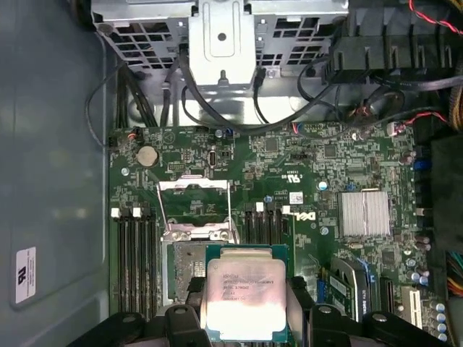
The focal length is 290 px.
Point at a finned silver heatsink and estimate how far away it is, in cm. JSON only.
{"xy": [364, 211], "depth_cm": 27.2}
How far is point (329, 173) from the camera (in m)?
0.283
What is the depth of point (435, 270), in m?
0.266
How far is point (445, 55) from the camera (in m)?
0.216
